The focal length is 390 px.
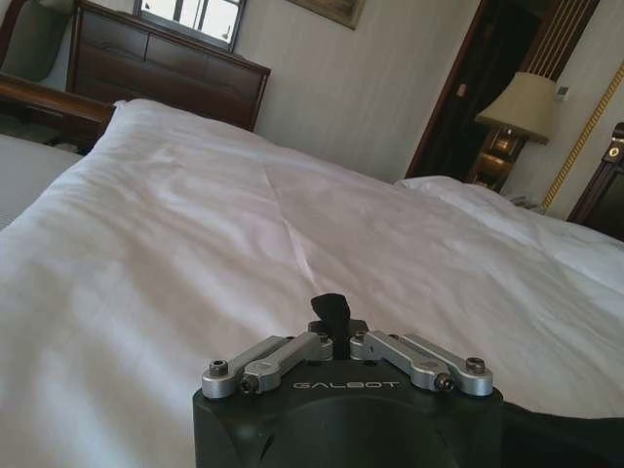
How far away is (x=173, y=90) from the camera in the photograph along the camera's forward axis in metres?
2.439

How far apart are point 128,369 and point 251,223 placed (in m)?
0.298

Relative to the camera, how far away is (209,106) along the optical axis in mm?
2533

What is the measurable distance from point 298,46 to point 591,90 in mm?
1975

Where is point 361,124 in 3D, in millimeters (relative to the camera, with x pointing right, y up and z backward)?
(407, 1002, -3341)

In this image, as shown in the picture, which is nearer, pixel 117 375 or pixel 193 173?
pixel 117 375

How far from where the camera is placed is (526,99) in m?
2.100

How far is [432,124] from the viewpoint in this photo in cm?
338.6

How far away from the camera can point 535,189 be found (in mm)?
2300

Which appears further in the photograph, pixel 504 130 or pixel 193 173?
pixel 504 130

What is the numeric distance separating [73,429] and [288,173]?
70.1 cm

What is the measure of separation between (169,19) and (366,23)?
1.473m

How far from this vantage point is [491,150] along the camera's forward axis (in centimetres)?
232.8

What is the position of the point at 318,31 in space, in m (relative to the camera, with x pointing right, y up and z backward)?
(0.031, 1.605, -2.952)

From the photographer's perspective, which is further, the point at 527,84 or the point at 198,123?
the point at 527,84

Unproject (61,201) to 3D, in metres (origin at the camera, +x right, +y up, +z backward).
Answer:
(-0.278, 0.042, -0.420)

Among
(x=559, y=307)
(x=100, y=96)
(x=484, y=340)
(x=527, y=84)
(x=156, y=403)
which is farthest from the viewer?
(x=100, y=96)

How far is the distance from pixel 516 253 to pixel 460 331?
22.05 inches

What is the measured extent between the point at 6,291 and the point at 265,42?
3.048m

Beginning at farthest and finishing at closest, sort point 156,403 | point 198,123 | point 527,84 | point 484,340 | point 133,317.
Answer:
point 527,84 → point 198,123 → point 484,340 → point 133,317 → point 156,403

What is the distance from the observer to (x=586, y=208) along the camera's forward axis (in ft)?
6.371

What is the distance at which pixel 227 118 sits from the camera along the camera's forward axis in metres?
2.602

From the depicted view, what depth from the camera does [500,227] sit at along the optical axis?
3.916 feet
